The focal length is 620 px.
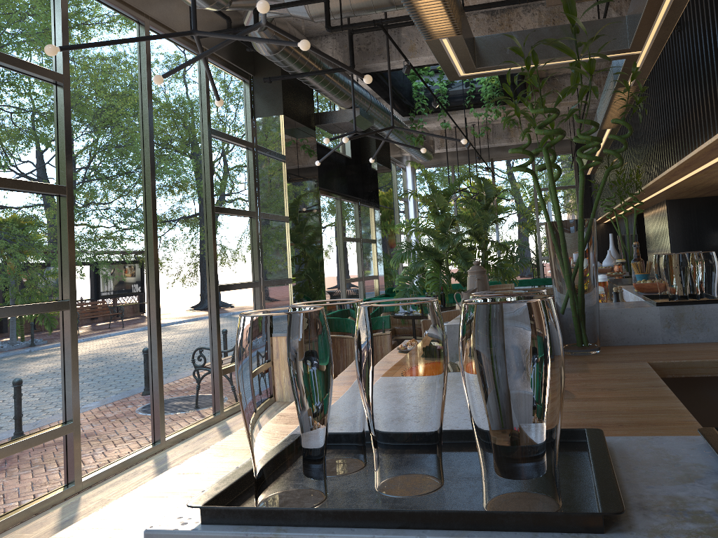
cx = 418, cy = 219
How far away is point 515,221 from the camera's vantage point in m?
14.9

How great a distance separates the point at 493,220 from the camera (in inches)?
437

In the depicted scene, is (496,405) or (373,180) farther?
(373,180)

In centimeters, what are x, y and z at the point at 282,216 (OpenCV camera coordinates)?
(-158, -3, 727)

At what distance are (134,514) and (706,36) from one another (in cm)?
385

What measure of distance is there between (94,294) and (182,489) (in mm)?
4062

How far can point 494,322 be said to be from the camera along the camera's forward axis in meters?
0.59

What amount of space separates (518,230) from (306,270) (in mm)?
8147

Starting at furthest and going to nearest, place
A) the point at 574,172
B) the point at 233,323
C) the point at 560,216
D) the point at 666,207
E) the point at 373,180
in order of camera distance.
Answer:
the point at 574,172 > the point at 373,180 > the point at 666,207 > the point at 233,323 > the point at 560,216

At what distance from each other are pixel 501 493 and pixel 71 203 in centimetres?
468

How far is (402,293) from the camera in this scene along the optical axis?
10.8 meters

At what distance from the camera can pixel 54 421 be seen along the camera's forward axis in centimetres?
425

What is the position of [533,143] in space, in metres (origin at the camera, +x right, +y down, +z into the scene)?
(2.74, -1.79, 14.78)

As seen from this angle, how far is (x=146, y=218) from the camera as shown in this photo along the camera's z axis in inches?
212

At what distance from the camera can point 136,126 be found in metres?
5.36

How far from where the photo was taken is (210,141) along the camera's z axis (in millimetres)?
6404

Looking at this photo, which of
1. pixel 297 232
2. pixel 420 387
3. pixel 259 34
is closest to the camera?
pixel 420 387

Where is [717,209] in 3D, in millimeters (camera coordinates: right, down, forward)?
(3865, -122, 8040)

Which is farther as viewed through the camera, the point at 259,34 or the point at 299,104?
the point at 299,104

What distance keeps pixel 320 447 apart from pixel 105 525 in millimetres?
614

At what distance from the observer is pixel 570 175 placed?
1466 centimetres

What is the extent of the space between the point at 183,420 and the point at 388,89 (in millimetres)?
5527

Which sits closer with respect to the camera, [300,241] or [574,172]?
[300,241]
